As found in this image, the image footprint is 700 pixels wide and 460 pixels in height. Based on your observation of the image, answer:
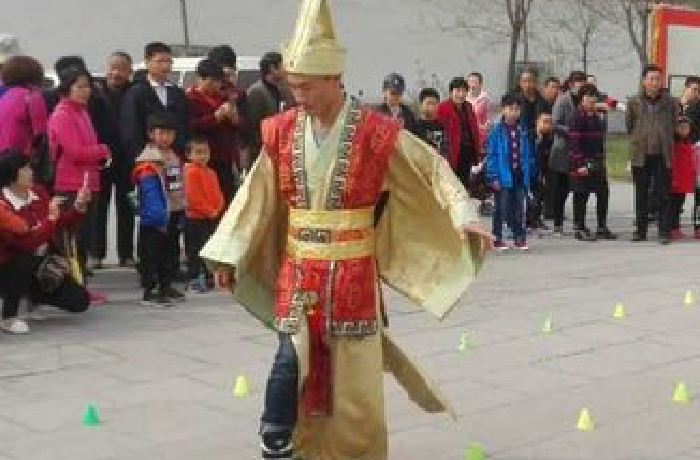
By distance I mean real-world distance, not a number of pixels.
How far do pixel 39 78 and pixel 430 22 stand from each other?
15736 mm

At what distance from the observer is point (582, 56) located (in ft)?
83.0

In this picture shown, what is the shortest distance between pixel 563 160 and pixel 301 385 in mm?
8277

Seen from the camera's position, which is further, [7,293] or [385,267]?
[7,293]

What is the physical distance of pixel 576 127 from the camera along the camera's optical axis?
39.7 ft

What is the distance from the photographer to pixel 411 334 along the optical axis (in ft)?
24.2

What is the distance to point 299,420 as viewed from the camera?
447cm

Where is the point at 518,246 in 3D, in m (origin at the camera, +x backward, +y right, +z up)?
(-11.43, 1.59, -0.15)

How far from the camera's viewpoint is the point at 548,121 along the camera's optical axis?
12.3m

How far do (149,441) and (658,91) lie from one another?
7.88m

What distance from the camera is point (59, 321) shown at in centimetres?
763

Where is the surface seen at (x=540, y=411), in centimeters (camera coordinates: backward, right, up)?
(-561, 88, -84)

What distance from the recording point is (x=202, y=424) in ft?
17.6

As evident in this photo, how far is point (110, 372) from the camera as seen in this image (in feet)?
20.6

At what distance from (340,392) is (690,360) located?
9.85 feet

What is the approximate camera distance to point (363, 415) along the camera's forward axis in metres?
4.41

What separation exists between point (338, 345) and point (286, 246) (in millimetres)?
429

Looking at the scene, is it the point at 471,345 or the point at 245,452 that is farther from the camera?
the point at 471,345

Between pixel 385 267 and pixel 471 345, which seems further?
pixel 471 345

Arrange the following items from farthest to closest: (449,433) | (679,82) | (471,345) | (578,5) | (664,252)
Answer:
(578,5) → (679,82) → (664,252) → (471,345) → (449,433)

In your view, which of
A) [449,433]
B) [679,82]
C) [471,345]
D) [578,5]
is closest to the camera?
[449,433]

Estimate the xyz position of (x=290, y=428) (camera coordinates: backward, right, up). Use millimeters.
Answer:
(-4223, -205, -688)

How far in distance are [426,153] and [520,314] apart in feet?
12.2
